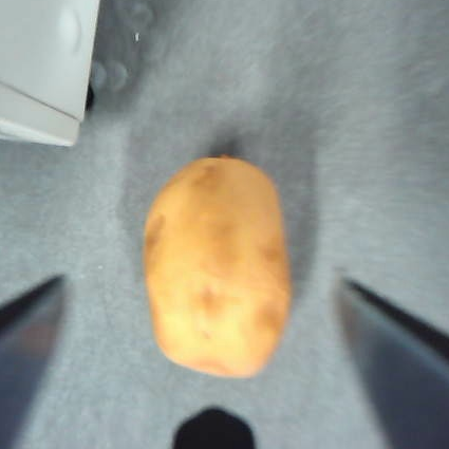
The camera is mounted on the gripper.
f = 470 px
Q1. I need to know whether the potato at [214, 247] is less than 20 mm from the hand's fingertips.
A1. Nope.

